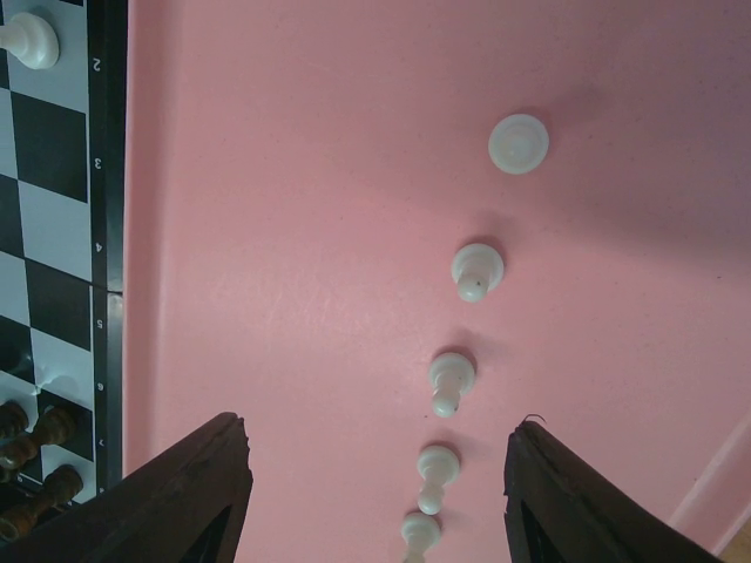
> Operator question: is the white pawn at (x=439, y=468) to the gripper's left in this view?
No
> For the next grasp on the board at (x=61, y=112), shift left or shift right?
Left
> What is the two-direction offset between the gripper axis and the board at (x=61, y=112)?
Left: 10.9 cm / up: 5.7 cm
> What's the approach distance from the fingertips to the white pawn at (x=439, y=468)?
5.0 cm
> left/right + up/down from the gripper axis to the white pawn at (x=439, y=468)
Right: 2.1 cm / down: 6.2 cm
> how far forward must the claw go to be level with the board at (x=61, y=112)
9.0 cm
